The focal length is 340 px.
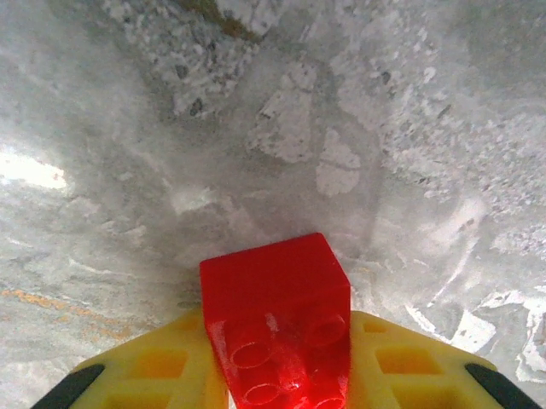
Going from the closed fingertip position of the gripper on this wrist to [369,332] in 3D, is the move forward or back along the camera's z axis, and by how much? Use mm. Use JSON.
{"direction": "back", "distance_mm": 17}

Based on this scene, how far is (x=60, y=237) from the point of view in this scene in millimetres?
69

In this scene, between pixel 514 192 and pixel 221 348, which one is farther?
pixel 514 192

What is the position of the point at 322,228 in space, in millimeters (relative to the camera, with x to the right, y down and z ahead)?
(12, 6, 86)

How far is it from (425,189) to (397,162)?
13 millimetres

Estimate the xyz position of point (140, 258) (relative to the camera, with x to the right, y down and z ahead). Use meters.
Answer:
(-0.032, 0.012, 0.077)

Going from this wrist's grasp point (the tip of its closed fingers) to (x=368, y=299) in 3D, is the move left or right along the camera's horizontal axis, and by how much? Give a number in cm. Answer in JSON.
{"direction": "right", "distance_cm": 2.8}

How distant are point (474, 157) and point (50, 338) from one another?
11.8 centimetres

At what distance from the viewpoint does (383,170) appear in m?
0.081

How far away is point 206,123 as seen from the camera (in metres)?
0.065

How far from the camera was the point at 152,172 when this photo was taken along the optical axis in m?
0.067

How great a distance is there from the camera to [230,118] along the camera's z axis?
6.5 cm

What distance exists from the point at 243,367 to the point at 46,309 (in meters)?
0.049

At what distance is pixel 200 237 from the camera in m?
0.078

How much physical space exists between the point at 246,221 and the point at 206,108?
28 mm

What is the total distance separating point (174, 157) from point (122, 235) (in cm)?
2.2

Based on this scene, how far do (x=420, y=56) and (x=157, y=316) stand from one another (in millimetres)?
88

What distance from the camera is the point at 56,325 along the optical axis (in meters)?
0.081

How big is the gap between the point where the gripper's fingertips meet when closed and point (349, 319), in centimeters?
2.3

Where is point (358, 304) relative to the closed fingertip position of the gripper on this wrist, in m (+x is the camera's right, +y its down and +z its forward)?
(0.025, -0.003, 0.014)

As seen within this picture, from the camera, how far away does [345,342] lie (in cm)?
7.8

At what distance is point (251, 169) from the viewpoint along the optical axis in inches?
2.85

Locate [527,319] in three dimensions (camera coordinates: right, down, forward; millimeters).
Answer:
(108, 49, 143)

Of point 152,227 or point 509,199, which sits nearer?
point 152,227

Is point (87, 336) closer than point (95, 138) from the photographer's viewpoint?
No
